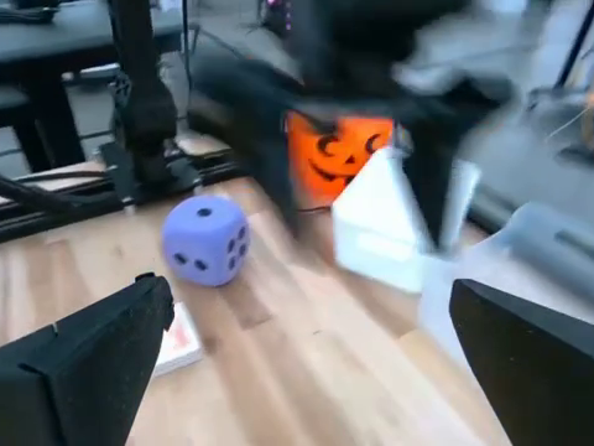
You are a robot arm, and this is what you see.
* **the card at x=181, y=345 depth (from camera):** 0.386 m
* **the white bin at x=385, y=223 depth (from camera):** 0.448 m
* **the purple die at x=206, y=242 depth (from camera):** 0.430 m
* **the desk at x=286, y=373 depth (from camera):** 0.387 m
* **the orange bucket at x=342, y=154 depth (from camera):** 0.567 m
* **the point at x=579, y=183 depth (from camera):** 2.324 m
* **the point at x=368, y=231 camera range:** 0.450 m
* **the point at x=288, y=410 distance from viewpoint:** 0.358 m
